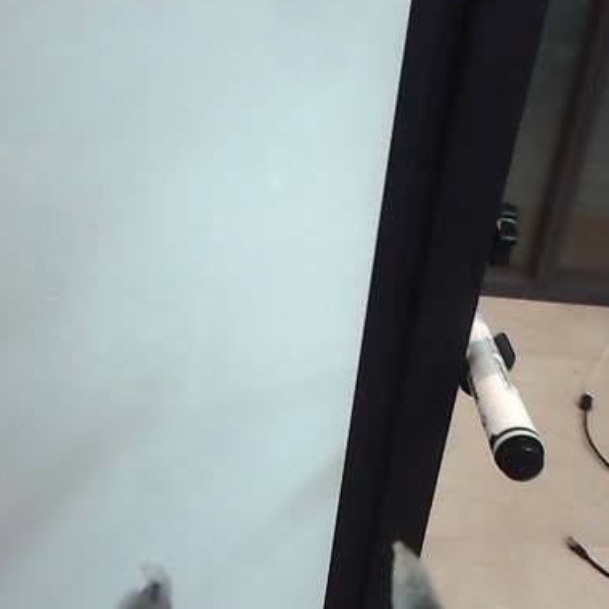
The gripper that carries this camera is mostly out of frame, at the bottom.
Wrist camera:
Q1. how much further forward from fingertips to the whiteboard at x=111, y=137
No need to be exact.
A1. 6 in

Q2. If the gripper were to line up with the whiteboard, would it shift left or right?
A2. left

